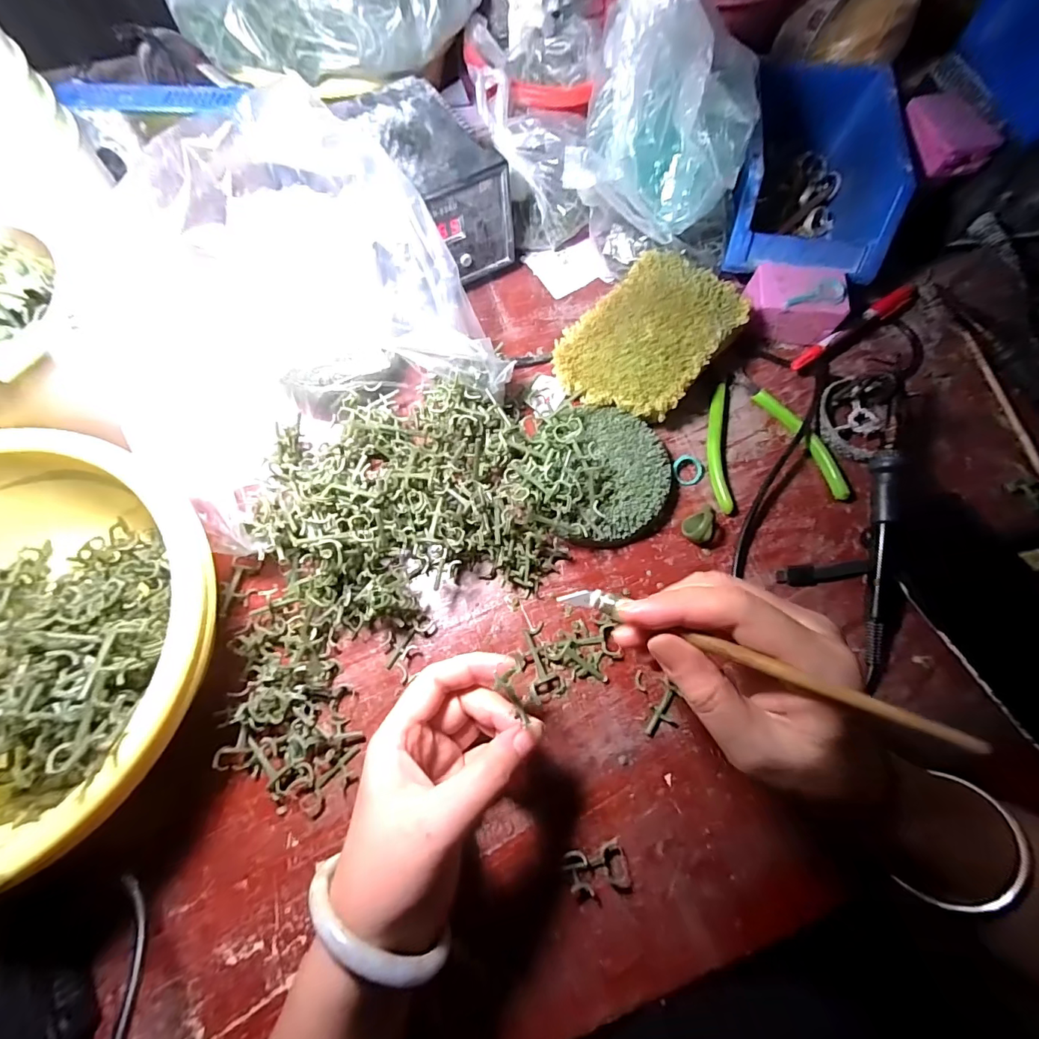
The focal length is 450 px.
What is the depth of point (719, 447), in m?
0.34
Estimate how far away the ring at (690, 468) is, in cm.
34.4
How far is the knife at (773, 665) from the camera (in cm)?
18.7
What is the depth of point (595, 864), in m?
0.26
